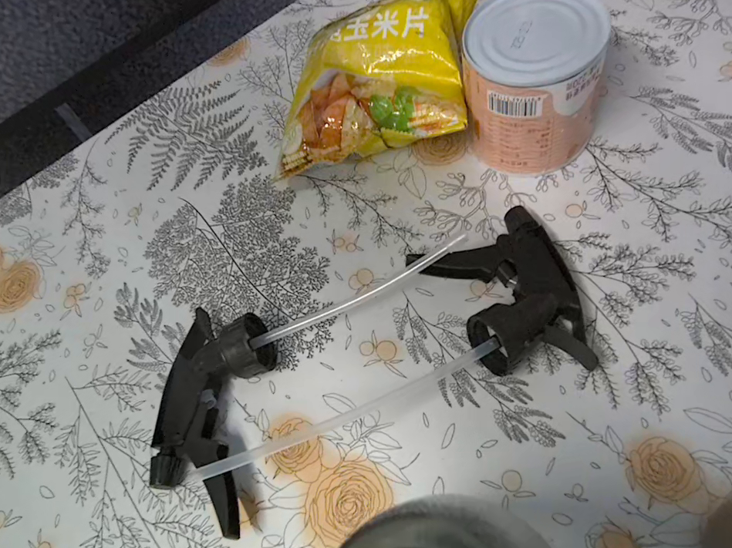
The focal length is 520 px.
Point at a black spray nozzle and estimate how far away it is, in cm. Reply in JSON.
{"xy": [521, 258], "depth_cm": 26.6}
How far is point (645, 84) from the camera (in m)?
0.319
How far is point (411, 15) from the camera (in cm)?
30.6
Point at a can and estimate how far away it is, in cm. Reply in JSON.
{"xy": [536, 37], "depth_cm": 26.9}
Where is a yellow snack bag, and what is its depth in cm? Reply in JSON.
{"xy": [376, 98], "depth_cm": 29.7}
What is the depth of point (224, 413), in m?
0.281
